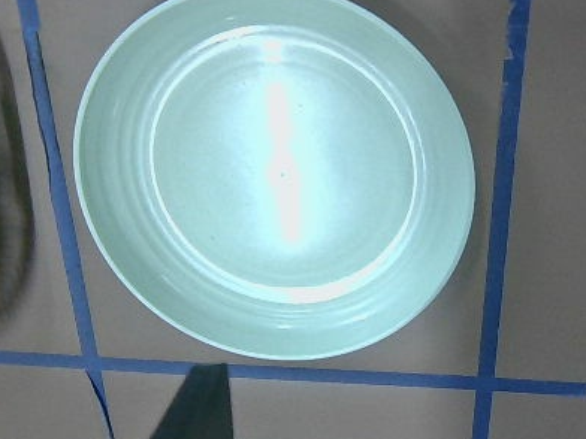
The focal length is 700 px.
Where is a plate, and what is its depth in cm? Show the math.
Position in the image: (275, 159)
Endpoints: (75, 170), (473, 170)
Size in pixels = 473 - 75 = 398 px
Real size: about 19.5 cm
Distance from the camera = focal length * real size / size in pixels = 700 * 19.5 / 398 = 34.3 cm
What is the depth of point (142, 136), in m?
0.352
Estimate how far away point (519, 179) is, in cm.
35.8
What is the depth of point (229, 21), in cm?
32.2
